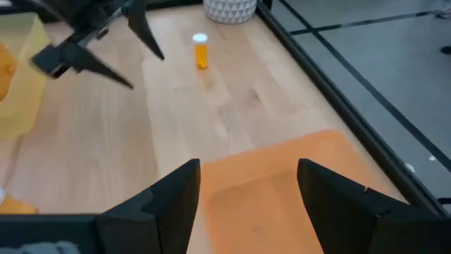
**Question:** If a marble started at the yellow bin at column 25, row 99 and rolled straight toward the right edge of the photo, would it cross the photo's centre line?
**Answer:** Yes.

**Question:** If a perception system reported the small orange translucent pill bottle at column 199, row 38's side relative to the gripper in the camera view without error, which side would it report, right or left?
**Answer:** Left.

